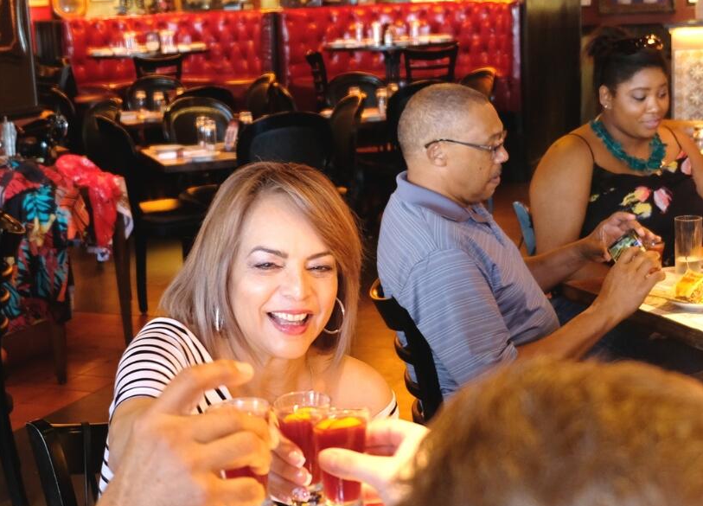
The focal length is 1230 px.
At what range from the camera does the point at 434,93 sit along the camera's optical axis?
11.1ft

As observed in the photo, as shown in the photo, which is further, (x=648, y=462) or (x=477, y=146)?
(x=477, y=146)

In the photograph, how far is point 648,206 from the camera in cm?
421

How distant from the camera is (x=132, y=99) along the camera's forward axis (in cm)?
1019

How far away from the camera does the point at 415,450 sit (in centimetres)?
77

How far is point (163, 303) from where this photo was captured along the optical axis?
2293mm

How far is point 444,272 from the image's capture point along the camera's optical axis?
307cm

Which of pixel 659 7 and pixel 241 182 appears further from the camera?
pixel 659 7

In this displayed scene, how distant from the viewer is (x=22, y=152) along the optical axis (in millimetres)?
6138

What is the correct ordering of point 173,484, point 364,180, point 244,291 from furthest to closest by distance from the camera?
point 364,180 → point 244,291 → point 173,484

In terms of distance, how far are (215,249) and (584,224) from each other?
2.20 metres

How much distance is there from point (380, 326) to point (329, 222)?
14.3 feet

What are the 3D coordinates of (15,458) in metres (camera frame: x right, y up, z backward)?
(-1.19, -0.73, -4.26)

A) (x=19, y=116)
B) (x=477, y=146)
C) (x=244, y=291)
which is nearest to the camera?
(x=244, y=291)

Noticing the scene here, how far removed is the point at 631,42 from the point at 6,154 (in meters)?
3.19

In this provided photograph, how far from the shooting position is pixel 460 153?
10.8ft

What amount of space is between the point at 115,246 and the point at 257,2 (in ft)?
36.6

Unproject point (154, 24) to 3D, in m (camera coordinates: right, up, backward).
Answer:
(-2.29, 2.65, -14.23)

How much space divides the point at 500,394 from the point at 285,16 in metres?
13.0

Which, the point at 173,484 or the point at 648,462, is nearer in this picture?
the point at 648,462

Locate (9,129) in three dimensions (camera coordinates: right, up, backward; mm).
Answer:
(-1697, 616, -6045)

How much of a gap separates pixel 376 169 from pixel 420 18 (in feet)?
13.5

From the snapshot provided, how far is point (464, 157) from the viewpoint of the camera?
10.8 feet
